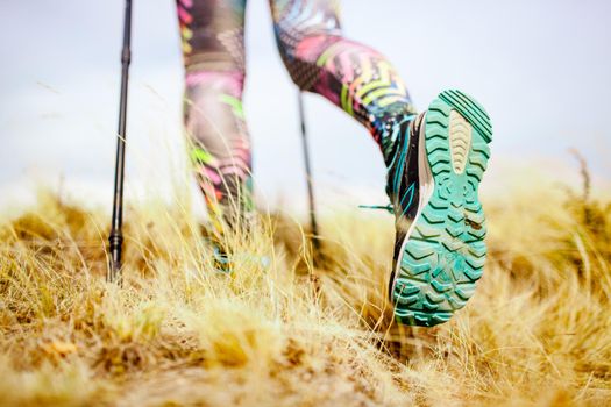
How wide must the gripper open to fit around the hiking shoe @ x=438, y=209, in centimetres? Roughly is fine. 11 cm, roughly.
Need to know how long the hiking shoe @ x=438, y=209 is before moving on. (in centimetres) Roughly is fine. 28 cm or so.
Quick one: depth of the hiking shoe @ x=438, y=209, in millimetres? The depth is 813 mm.
